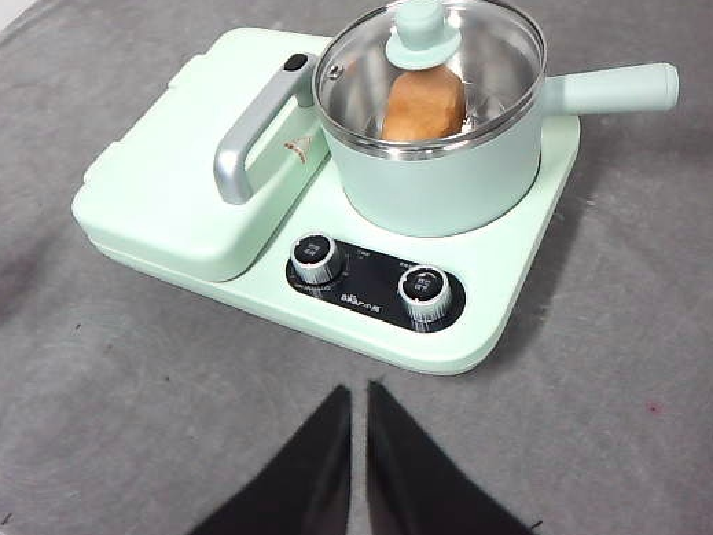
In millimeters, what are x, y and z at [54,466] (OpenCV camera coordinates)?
(-221, 146, 459)

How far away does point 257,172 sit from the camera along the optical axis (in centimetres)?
45.6

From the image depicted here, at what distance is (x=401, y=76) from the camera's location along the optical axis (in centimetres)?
41.7

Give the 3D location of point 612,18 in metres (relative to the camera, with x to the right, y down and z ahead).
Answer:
(0.256, -0.250, 0.620)

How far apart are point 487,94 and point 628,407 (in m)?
0.23

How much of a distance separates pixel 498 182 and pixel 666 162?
187 mm

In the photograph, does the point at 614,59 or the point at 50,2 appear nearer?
the point at 614,59

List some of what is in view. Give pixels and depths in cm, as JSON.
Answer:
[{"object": "flat griddle cover", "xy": [168, 176], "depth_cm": 48.7}, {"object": "lid", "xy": [430, 59], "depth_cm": 38.6}, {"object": "potato", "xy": [423, 106], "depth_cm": 40.3}, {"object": "bare table", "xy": [675, 343], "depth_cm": 41.5}, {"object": "steamer", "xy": [448, 182], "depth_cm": 39.3}]

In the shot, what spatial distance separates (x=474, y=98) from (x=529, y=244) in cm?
11.2

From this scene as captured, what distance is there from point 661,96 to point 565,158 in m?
0.08

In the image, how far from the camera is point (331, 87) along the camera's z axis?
0.42 meters

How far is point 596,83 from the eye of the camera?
1.329 feet

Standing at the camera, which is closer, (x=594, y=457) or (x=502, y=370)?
(x=594, y=457)

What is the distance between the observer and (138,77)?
0.74 metres

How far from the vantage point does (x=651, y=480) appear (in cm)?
37.0

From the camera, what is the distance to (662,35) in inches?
23.26

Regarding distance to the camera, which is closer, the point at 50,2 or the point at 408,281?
the point at 408,281

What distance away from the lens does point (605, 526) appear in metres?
0.36
